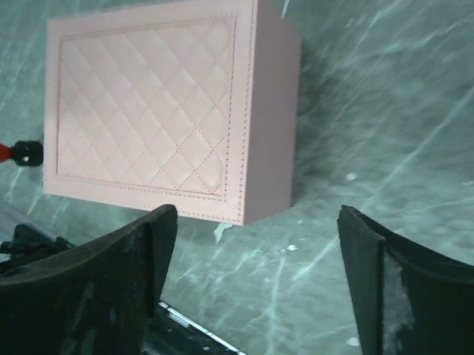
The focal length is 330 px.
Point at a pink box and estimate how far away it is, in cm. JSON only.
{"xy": [174, 72], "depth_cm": 26.0}
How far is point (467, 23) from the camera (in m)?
0.27
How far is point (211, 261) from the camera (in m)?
0.38
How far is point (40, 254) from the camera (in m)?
0.46
